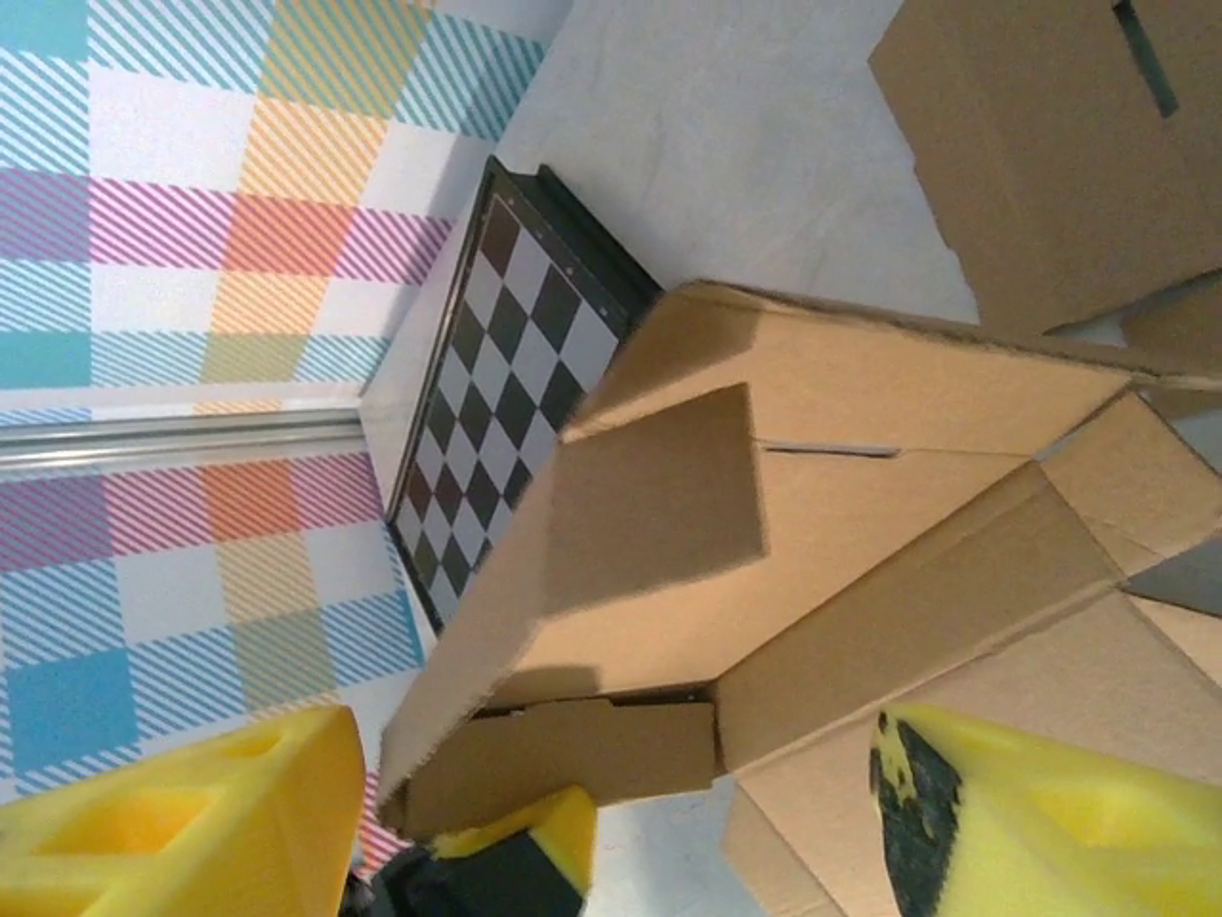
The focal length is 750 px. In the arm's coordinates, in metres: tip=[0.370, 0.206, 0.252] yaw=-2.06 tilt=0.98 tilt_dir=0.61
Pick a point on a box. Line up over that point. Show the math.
Box: pixel (812, 511)
Spot straight below the gripper: (1112, 569)
Offset right in the picture ≈ -0.055 m
Offset up in the picture ≈ 0.014 m
Picture right, in the arm's axes = (cos(yaw), sin(yaw)) = (cos(-2.06), sin(-2.06)) = (-0.470, -0.883)
Picture up, in the arm's axes = (-sin(yaw), cos(yaw)) = (0.883, -0.470)
Move = offset right × picture right + offset up × picture up = -0.055 × (-0.470, -0.883) + 0.014 × (0.883, -0.470) = (0.038, 0.042) m
New position = tip + move = (0.370, 0.206) + (0.038, 0.042) = (0.408, 0.248) m
Distance to move = √(0.038² + 0.042²) = 0.057 m
Lined up already (within 0.02 m)? 0.057 ≥ 0.02, so no
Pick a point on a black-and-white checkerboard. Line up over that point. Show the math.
Black-and-white checkerboard: pixel (527, 344)
Spot straight below the gripper: (1112, 569)
Offset right in the picture ≈ -0.336 m
Offset up in the picture ≈ 0.083 m
Picture right, in the arm's axes = (cos(yaw), sin(yaw)) = (cos(-2.06), sin(-2.06)) = (-0.470, -0.883)
Picture up, in the arm's axes = (-sin(yaw), cos(yaw)) = (0.883, -0.470)
Move = offset right × picture right + offset up × picture up = -0.336 × (-0.470, -0.883) + 0.083 × (0.883, -0.470) = (0.231, 0.258) m
New position = tip + move = (0.370, 0.206) + (0.231, 0.258) = (0.601, 0.464) m
Distance to move = √(0.231² + 0.258²) = 0.346 m
Lined up already (within 0.02 m)? 0.346 ≥ 0.02, so no
